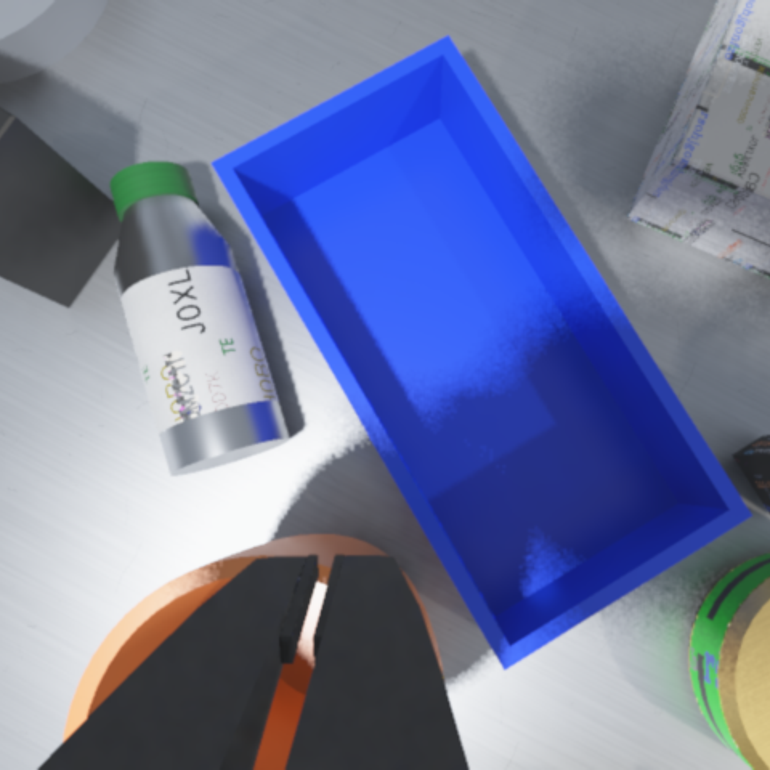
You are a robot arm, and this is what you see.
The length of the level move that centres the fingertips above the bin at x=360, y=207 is 70 millimetres.
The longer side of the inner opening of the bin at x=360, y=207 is 187 millimetres.
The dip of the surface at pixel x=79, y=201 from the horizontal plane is 90°.
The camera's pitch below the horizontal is 82°.
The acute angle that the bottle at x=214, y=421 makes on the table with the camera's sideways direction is 72°.
